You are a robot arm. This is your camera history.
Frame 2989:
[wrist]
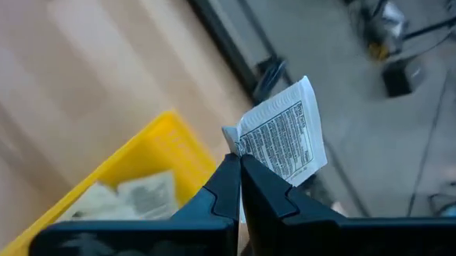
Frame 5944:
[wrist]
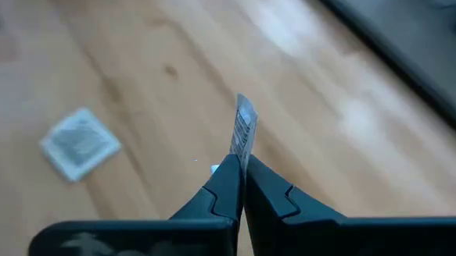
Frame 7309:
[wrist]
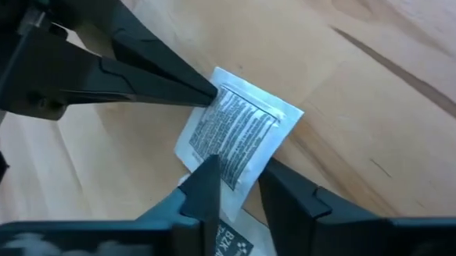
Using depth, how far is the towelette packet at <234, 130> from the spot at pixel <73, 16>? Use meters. 0.08 metres
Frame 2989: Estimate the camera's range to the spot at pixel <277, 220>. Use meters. 0.06 metres
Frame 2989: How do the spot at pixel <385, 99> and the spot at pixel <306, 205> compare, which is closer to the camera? The spot at pixel <306, 205>
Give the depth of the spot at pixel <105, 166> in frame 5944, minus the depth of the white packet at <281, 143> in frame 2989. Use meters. 0.11 metres
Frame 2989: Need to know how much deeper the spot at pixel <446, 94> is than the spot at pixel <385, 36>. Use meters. 1.08 metres
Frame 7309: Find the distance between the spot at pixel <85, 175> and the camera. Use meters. 0.17 metres
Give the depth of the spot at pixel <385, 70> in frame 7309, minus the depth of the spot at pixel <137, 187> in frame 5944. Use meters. -0.13 metres
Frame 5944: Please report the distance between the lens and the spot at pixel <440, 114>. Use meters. 0.34 metres
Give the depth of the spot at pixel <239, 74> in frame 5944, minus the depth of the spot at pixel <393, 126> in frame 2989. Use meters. -2.32 metres
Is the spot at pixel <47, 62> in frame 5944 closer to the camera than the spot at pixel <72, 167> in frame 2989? No
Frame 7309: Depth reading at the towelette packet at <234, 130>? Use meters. 0.11 metres
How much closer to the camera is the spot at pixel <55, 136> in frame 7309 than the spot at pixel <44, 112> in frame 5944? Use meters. 0.04 metres
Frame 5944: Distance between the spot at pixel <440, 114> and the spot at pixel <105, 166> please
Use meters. 0.41 metres
